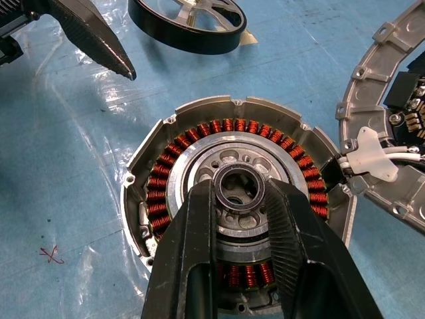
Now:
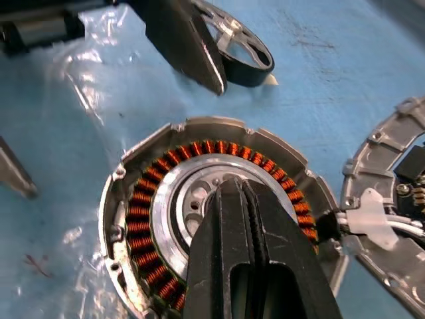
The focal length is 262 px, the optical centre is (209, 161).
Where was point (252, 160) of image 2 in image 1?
[248, 130]
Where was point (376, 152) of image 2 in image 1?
[363, 89]
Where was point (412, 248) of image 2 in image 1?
[412, 174]
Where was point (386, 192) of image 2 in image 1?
[380, 126]
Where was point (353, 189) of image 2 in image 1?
[349, 131]
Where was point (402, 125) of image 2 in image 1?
[382, 54]
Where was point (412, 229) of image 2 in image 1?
[409, 156]
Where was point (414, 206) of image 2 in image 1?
[409, 133]
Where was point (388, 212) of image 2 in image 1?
[385, 145]
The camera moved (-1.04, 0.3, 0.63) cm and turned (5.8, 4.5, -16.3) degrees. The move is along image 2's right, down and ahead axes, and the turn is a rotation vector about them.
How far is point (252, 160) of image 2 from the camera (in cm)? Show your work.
Match in image 1: (248, 130)
Lens distortion: small
Corrected for the turn = (248, 130) rotated by (-5.8, -4.5, 16.3) degrees = (231, 166)
Parallax in x = 231 - 252 = -21 px
Pixels from centre = 231 - 209 = 22 px
Depth = (focal length * move right - pixels from centre * move ahead) / parallax = (262 * (-1.04) - 22 * 0.63) / (-21) = (-272.48 - 13.86) / (-21) = -286.34 / (-21) = 13.6 cm
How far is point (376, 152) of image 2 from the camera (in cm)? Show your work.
Match in image 1: (363, 89)
Lens distortion: small
Corrected for the turn = (363, 89) rotated by (-5.8, -4.5, 16.3) degrees = (344, 159)
Parallax in x = 344 - 376 = -32 px
Pixels from centre = 344 - 209 = 135 px
Depth = (focal length * move right - pixels from centre * move ahead) / parallax = (262 * (-1.04) - 135 * 0.63) / (-32) = (-272.48 - 85.05) / (-32) = -357.53 / (-32) = 11.2 cm
